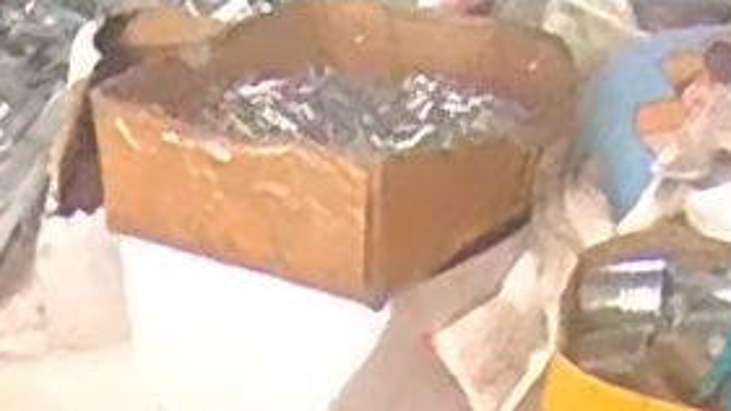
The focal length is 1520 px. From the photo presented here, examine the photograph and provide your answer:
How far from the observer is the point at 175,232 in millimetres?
617

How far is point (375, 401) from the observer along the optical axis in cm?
63.5

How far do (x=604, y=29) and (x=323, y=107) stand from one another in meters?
0.156

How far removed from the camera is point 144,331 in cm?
69.2

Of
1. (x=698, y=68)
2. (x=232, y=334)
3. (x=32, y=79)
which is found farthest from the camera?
(x=32, y=79)

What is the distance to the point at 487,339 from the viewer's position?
0.612 m

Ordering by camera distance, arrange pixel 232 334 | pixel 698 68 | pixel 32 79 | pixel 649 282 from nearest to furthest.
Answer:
1. pixel 649 282
2. pixel 232 334
3. pixel 698 68
4. pixel 32 79

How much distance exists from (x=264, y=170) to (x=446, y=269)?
0.271 ft

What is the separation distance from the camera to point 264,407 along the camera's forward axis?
2.111 feet

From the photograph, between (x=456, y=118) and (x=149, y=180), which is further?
(x=456, y=118)

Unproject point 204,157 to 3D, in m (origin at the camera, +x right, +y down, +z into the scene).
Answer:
(-0.063, -0.019, 0.595)

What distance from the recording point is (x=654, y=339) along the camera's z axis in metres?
0.551

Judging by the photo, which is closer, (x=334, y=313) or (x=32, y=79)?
(x=334, y=313)

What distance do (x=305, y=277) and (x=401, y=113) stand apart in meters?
0.143

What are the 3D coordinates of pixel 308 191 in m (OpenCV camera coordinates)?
(-0.022, -0.005, 0.571)

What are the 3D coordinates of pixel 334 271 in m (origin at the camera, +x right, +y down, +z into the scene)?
(-0.012, 0.025, 0.575)

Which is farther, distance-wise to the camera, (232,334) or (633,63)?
(633,63)

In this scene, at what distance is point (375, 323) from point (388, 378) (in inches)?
2.15

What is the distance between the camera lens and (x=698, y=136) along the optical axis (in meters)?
0.608

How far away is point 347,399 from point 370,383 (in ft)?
0.038

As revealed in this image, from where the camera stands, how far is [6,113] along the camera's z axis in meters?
0.890

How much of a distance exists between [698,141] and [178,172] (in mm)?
207

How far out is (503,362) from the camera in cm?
61.7
